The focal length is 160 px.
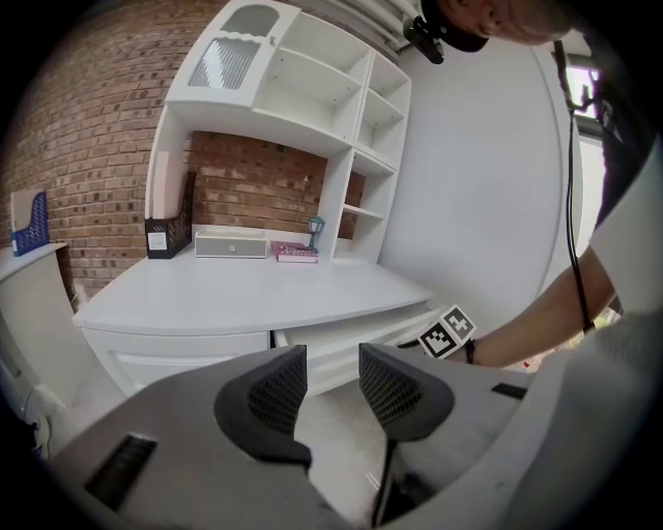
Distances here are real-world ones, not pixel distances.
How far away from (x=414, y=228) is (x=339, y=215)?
1.589 ft

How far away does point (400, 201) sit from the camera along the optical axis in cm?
91.0

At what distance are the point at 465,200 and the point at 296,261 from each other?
0.825m

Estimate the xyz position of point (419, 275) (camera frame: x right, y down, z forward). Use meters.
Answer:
(0.483, 0.067, 0.804)

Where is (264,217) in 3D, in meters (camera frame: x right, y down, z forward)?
(-0.365, -0.250, 0.788)

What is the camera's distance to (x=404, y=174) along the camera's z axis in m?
0.868

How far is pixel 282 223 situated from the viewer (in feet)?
2.771

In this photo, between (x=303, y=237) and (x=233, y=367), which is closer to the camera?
(x=233, y=367)

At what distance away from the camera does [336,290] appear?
433 millimetres

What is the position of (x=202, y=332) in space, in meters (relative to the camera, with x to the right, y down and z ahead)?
(-0.208, 0.111, 0.196)

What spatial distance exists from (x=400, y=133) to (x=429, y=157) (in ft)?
0.738

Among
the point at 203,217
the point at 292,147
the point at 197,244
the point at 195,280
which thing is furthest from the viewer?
the point at 292,147

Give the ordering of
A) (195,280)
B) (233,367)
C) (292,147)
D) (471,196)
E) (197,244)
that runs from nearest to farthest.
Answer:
1. (233,367)
2. (195,280)
3. (197,244)
4. (471,196)
5. (292,147)

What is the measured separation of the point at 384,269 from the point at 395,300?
0.345 meters

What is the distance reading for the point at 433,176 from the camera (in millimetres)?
710

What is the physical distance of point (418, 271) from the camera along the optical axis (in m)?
0.811

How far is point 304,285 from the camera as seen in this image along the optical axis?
0.424 m

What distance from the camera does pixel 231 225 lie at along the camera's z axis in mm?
712

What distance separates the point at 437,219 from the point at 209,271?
989mm

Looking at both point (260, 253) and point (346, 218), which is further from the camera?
point (346, 218)

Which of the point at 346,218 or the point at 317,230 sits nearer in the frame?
the point at 317,230

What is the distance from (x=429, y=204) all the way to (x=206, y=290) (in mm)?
1008

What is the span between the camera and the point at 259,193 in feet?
2.392
